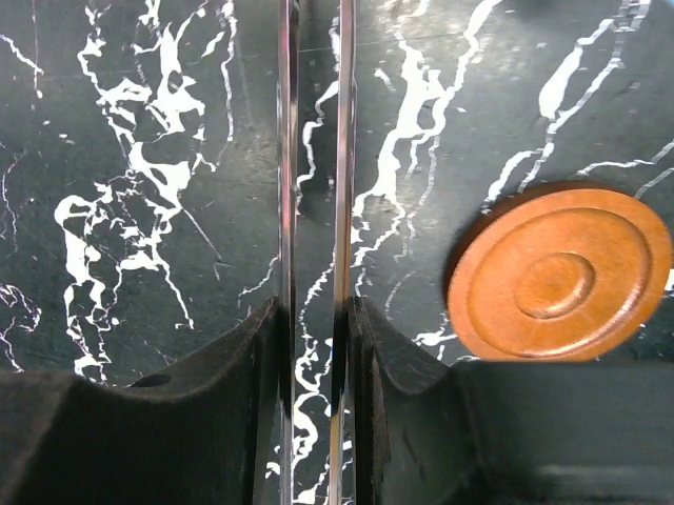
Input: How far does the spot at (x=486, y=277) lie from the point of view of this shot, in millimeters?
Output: Roughly 206 mm.
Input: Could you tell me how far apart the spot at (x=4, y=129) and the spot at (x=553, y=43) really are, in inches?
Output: Somewhere around 9.2 in.
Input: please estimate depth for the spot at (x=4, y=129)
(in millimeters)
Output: Its depth is about 179 mm.
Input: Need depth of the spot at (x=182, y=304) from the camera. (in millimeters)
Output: Somewhere near 225 mm.
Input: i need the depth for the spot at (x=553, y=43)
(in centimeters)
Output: The camera is 16.3 cm from the spot at (x=553, y=43).
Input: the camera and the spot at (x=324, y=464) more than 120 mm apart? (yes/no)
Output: yes
